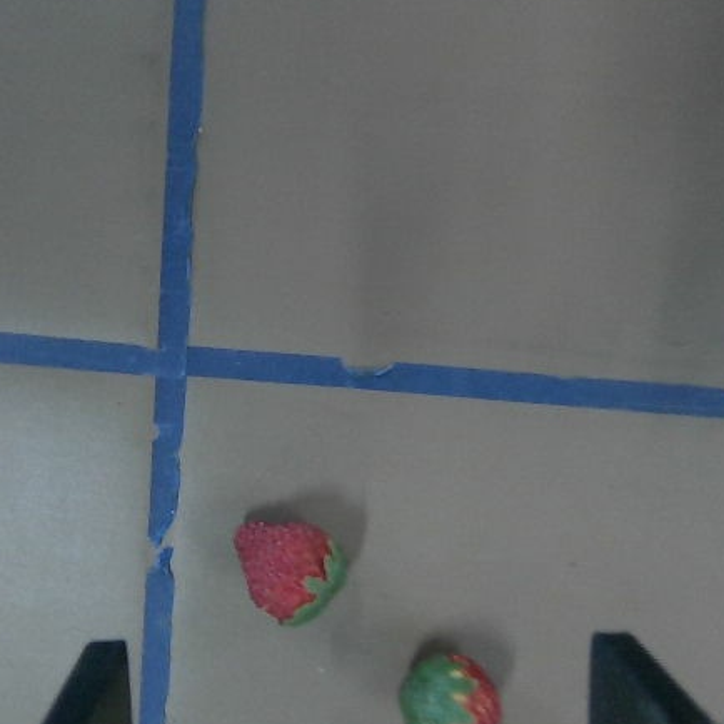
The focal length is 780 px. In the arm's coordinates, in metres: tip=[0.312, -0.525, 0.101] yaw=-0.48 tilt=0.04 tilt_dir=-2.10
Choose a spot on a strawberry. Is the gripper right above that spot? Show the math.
Strawberry: at (291, 563)
Where the gripper would land: (336, 510)
Offset right in the picture: about -0.015 m
Offset up in the picture: about -0.009 m
Picture right, in the arm's axes = (cos(yaw), sin(yaw)) = (cos(-0.48), sin(-0.48)) = (0.887, -0.462)
Picture up, in the arm's axes = (-sin(yaw), cos(yaw)) = (0.462, 0.887)
Move = offset right * picture right + offset up * picture up = -0.015 * (0.887, -0.462) + (-0.009) * (0.462, 0.887) = (-0.017, -0.001) m
Goal = tip + move = (0.312, -0.525) + (-0.017, -0.001) = (0.295, -0.526) m
Distance to move = sqrt((-0.017)^2 + (-0.001)^2) = 0.017 m
Lined up (within 0.02 m)? 0.017 < 0.02, so yes
